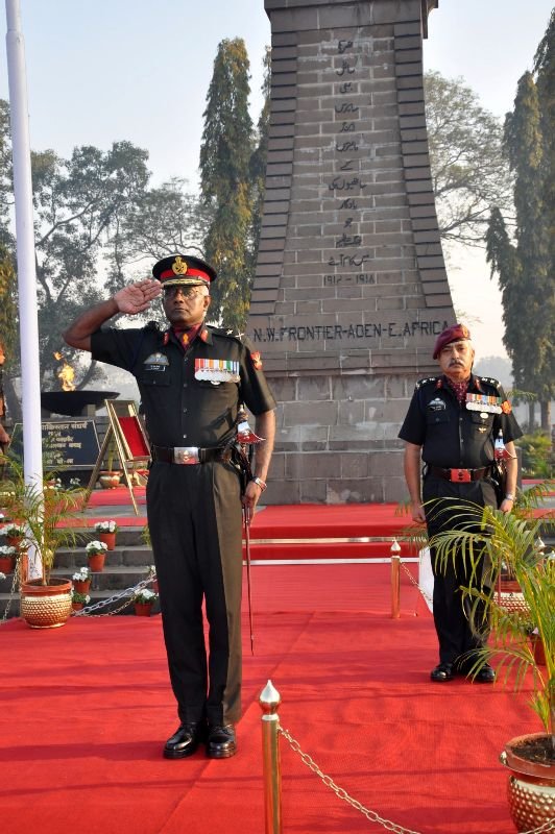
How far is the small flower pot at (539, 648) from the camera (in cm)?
557.2
